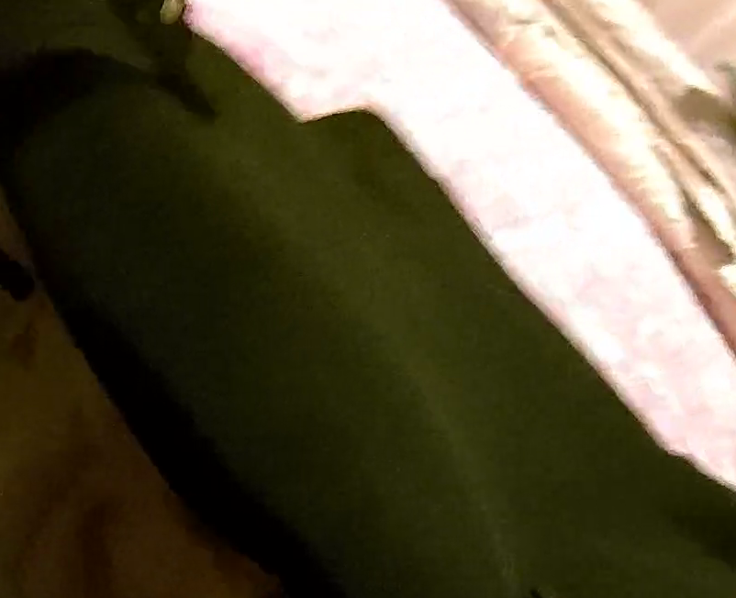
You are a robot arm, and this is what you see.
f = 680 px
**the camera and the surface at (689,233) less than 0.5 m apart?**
Nope

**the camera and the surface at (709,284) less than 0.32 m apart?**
Nope

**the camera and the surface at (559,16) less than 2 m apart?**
Yep

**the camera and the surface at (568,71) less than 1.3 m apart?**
Yep

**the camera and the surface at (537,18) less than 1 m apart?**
Yep

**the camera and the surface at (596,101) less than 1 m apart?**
Yep

